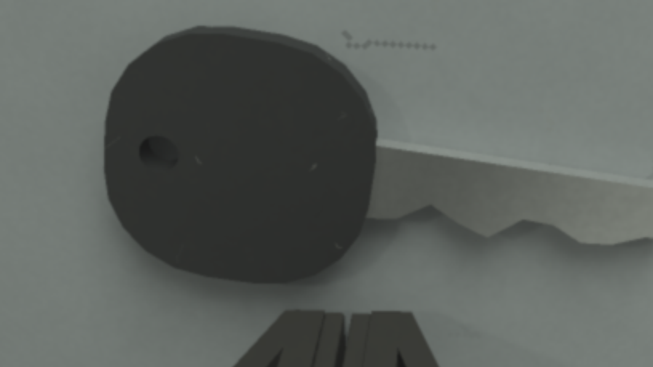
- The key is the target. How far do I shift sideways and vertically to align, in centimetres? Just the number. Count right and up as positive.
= [-0.3, +2.5]
